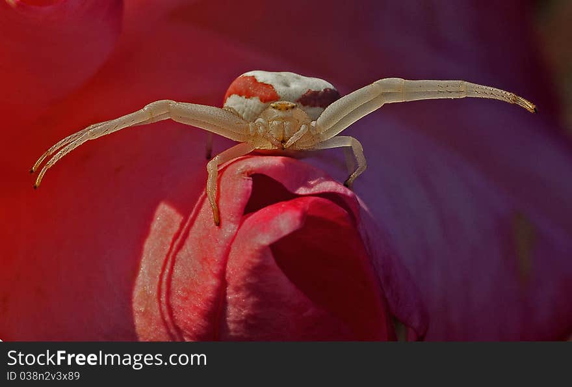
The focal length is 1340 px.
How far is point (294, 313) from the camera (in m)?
0.058
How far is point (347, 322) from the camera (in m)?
0.060
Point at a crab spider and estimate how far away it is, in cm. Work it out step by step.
Position in the image: (280, 118)
Opposite edges: (34, 164), (530, 102)
Size in the image = sqrt((530 - 34)**2 + (164 - 102)**2) = 500 px
Physical size ~ 2.5 cm
Depth = focal length * physical size / size in the image = 1340 * 2.5 / 500 = 6.7 cm
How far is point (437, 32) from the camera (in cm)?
8.2
